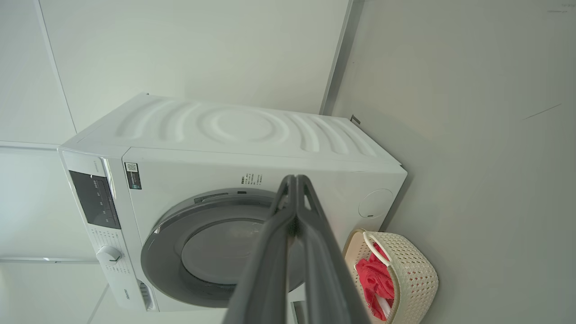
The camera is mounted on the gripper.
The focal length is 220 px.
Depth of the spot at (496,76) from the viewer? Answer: roughly 37 cm
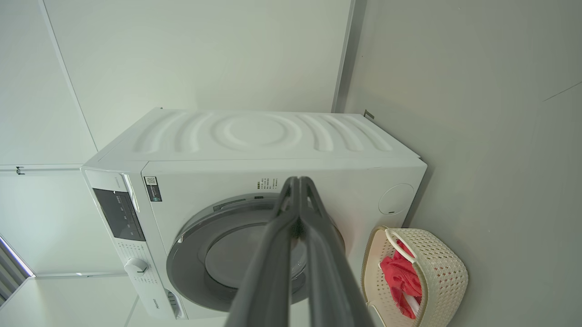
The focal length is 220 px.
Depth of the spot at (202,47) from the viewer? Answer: roughly 80 cm
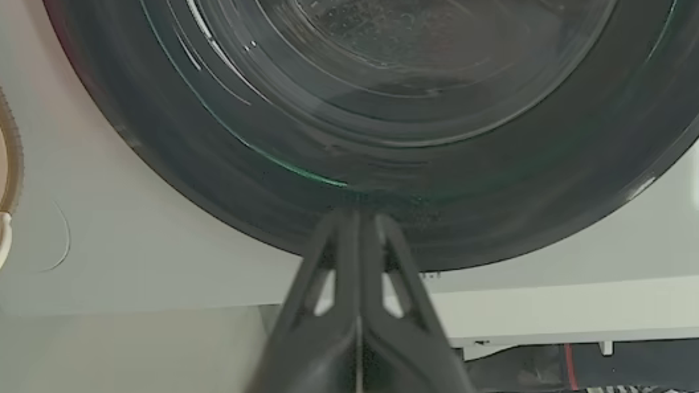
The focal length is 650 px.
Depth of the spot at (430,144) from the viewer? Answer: roughly 45 cm
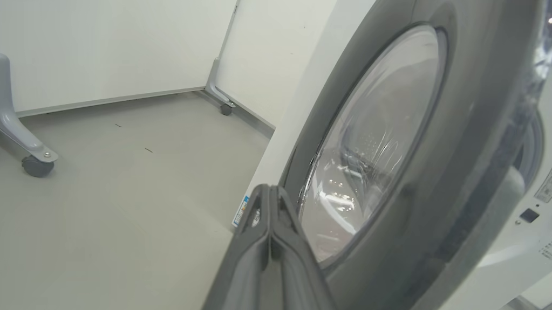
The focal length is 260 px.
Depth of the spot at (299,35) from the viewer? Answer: roughly 107 cm
